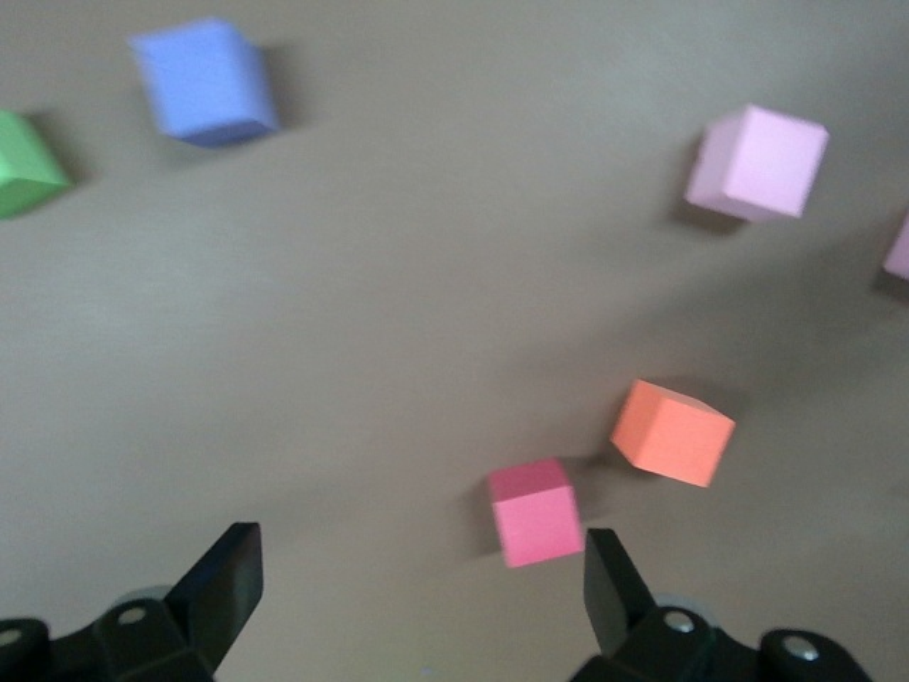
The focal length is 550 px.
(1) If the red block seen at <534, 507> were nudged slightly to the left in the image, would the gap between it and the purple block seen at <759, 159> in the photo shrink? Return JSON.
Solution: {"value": "no"}
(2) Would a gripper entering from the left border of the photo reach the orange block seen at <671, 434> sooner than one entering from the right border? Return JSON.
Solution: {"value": "no"}
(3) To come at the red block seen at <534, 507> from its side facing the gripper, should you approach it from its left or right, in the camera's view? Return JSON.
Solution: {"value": "left"}
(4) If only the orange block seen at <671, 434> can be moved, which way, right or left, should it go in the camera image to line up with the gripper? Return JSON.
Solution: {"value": "left"}
